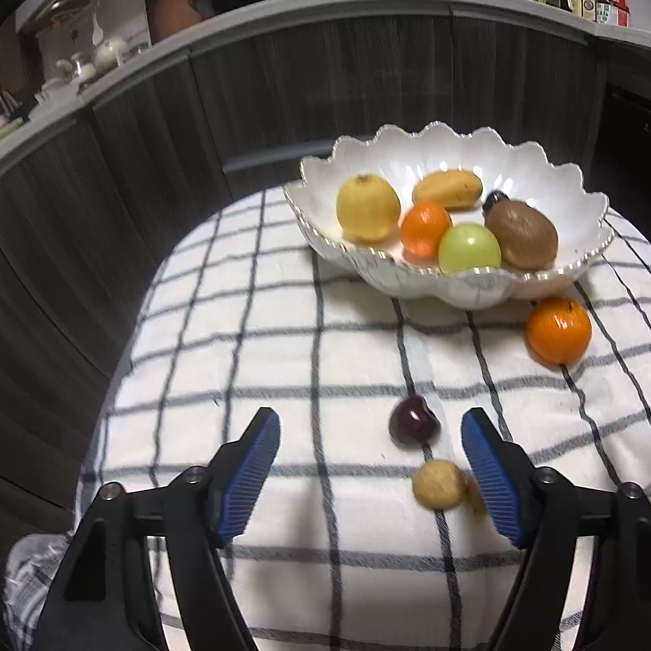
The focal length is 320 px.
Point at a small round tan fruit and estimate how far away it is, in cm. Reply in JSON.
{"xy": [366, 198], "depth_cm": 23.5}
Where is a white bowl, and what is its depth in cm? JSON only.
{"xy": [401, 156], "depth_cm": 33.7}
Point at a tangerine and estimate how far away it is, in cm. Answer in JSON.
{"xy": [559, 331], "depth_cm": 17.8}
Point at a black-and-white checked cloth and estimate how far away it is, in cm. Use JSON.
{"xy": [248, 322], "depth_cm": 24.2}
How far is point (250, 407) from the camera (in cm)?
19.4
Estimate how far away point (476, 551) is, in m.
0.13
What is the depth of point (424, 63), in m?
0.52
